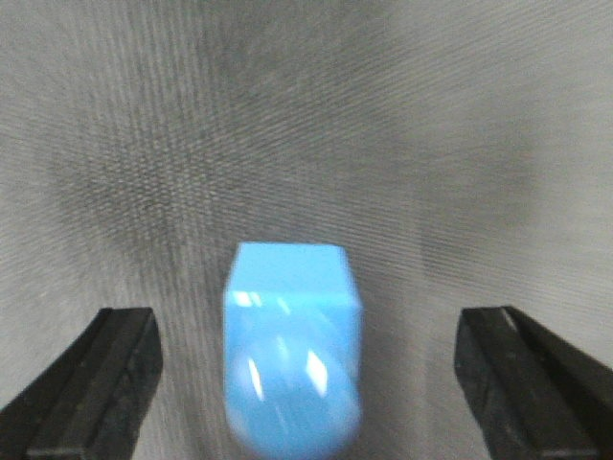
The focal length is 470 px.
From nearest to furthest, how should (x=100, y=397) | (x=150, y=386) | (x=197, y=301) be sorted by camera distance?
(x=100, y=397) → (x=150, y=386) → (x=197, y=301)

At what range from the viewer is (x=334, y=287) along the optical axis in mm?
119

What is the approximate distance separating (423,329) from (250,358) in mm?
76

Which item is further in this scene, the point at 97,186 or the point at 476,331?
the point at 97,186

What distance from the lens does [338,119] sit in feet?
0.45

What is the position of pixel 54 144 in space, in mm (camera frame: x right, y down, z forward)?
(-72, -20, 136)

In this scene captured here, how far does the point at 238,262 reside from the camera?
0.433 ft

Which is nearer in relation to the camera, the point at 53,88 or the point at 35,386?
the point at 35,386

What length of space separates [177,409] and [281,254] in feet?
0.23

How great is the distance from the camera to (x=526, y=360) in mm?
86

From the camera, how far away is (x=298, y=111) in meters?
0.14

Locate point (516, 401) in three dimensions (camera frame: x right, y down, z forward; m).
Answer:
(0.034, 0.030, 0.076)

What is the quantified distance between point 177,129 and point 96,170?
0.088 ft

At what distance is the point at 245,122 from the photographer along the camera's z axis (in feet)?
0.45

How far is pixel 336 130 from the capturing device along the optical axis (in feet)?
0.45

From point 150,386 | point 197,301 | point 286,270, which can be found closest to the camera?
point 150,386

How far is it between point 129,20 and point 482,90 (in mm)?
100

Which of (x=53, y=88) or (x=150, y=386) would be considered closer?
(x=150, y=386)

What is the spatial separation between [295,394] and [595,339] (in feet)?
0.39

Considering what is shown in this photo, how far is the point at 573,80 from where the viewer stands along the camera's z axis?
0.14 metres

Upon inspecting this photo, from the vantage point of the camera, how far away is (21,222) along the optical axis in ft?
0.47

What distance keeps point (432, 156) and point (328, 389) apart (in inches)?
2.99

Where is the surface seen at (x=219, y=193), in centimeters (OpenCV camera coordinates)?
(-2.5, -0.6, 14.1)
